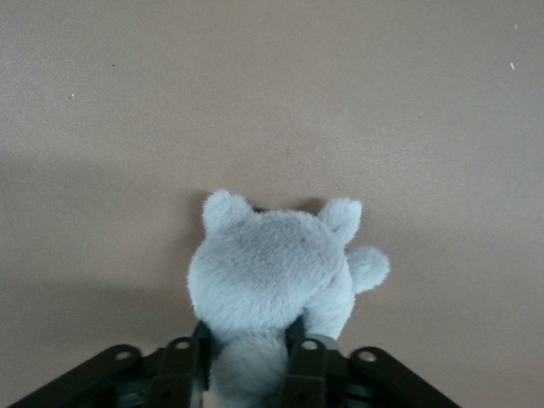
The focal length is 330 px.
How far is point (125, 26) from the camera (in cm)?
16.4
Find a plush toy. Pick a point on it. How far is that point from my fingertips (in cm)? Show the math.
Where the fingertips would meet: at (254, 332), depth ≈ 16.4 cm
Plush toy: at (267, 268), depth ≈ 13.2 cm
Forward = object depth - fingertip depth = 13.2 - 16.4 = -3.2 cm
Right of the fingertips ≈ 0.7 cm
Down from the fingertips ≈ -3.8 cm
Distance = sqrt(forward^2 + right^2 + down^2) = sqrt((-3.2)^2 + 0.7^2 + (-3.8)^2) = 5.0 cm
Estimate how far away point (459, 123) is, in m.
0.211
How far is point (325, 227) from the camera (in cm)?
15.4
